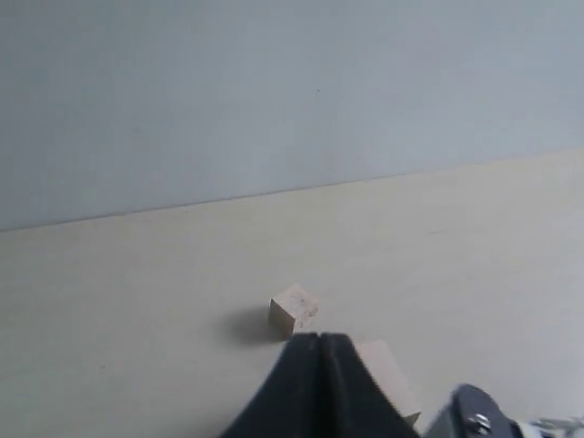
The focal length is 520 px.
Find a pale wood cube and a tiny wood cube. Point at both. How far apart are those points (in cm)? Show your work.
Pale wood cube: pixel (390, 379), depth ~ 49.0 cm
Tiny wood cube: pixel (294, 310), depth ~ 58.5 cm
Offset in the image plane ~ 10.7 cm
Depth offset = 58.5 - 49.0 = 9.5 cm
Straight-line distance = sqrt(offset in the image plane**2 + depth offset**2) = sqrt(10.7**2 + 9.5**2) = 14.3 cm
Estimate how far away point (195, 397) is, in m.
0.532
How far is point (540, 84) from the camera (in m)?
0.871
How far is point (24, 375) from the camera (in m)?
0.520
